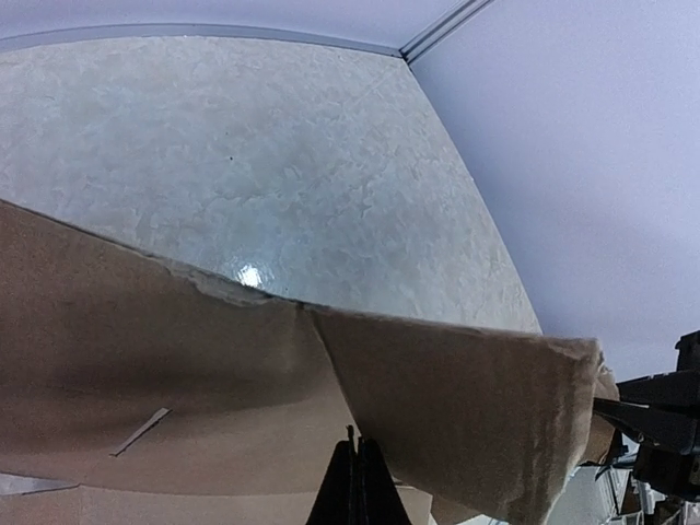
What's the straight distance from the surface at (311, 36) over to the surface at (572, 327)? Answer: 70.7 cm
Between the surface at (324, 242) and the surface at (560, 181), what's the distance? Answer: 48.4 cm
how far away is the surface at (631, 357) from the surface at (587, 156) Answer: 38.9 cm
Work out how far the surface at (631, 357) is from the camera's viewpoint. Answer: 59.5 cm
